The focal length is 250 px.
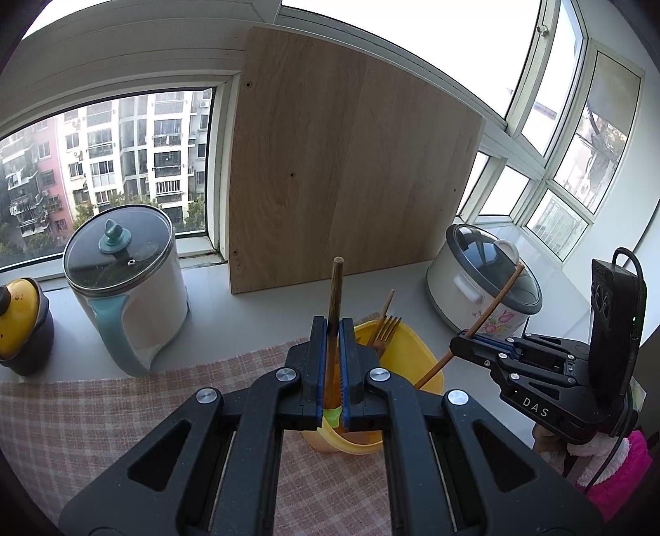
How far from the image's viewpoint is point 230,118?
0.28 m

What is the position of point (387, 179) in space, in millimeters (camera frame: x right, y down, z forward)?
(102, -146, 435)

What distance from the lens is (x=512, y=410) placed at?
35.1cm

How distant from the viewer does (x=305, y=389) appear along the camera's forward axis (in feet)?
0.24

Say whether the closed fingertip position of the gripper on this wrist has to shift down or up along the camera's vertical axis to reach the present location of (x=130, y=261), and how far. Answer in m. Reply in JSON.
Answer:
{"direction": "up", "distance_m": 0.034}

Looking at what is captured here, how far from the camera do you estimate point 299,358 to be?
9.0 centimetres

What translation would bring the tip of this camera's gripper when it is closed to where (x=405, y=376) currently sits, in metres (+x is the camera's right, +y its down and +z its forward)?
(0.091, 0.106, 0.147)

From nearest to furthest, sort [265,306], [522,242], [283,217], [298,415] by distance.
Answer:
[298,415]
[283,217]
[265,306]
[522,242]

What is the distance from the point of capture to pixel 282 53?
0.772ft

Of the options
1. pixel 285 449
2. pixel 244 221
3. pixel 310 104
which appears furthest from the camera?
pixel 244 221

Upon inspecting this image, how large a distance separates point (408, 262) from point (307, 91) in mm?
466

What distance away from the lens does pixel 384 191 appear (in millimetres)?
447

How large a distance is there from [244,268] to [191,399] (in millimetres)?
351

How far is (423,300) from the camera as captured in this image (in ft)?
1.75

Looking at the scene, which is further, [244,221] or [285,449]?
[244,221]

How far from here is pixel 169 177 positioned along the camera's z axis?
362mm

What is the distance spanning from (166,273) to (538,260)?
151.1 centimetres

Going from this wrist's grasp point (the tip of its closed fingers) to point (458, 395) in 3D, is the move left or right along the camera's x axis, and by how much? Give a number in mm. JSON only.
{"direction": "right", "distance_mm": 41}

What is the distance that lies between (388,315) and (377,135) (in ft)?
1.07

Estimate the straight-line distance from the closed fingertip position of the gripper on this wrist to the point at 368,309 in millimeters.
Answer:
355

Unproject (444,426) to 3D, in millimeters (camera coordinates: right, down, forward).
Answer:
(35, 51, 60)

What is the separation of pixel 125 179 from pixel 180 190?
4.42 inches

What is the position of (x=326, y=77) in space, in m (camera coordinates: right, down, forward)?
(-0.006, -0.249, 0.280)

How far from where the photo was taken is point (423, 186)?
48.9 centimetres

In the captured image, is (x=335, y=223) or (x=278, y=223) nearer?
(x=278, y=223)

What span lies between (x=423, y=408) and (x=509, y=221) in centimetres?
162.4

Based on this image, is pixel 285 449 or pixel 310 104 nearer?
pixel 285 449
